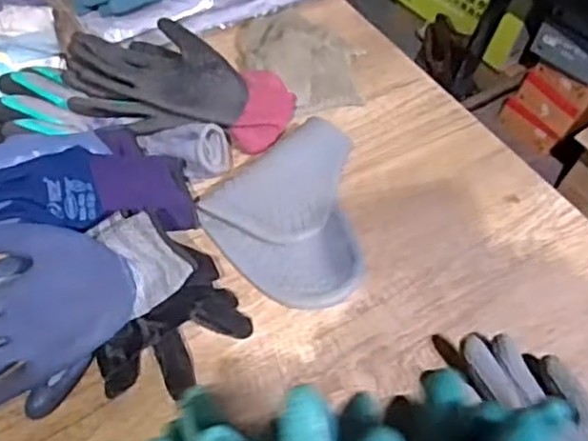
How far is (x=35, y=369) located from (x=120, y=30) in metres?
0.389

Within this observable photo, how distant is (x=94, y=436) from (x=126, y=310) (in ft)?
0.298

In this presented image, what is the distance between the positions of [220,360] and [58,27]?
39.1 cm

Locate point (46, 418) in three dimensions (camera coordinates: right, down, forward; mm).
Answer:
(-182, 143, 514)

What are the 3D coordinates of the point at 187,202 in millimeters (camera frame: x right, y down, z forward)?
(-95, -17, 612)

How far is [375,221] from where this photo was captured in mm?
665

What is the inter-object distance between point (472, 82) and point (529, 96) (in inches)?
6.50

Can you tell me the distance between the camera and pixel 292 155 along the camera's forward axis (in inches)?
26.09

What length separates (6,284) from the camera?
0.514m

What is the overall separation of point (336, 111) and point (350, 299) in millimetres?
218

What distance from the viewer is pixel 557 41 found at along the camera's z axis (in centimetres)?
184.6

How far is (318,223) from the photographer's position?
63.9 cm

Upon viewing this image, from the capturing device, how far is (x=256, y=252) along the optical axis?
0.619m

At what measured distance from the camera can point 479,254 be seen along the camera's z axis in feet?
2.177

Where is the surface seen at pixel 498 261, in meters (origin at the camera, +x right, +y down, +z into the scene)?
(0.174, 0.033, 0.664)

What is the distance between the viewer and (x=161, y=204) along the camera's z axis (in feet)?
1.985

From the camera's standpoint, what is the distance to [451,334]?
60.3 cm
